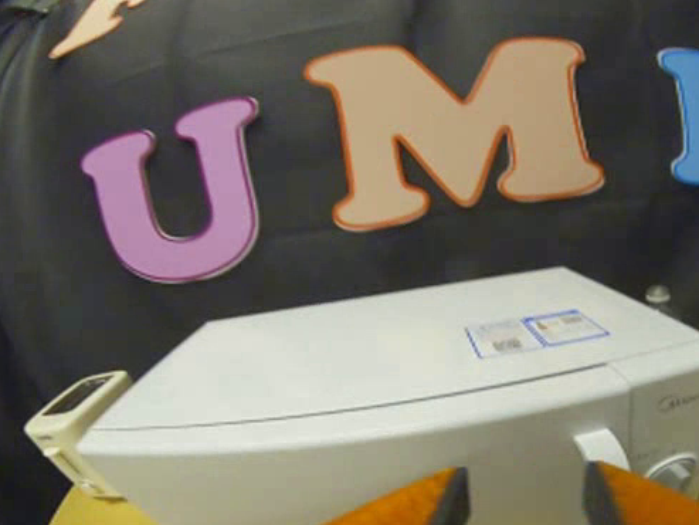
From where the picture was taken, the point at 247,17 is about 0.49 metres away.
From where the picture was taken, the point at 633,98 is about 0.46 metres away.
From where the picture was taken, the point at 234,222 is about 0.55 metres away.
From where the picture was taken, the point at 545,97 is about 0.48 metres away.
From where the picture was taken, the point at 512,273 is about 0.54 metres away.
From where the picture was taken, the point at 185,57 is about 0.51 metres away.
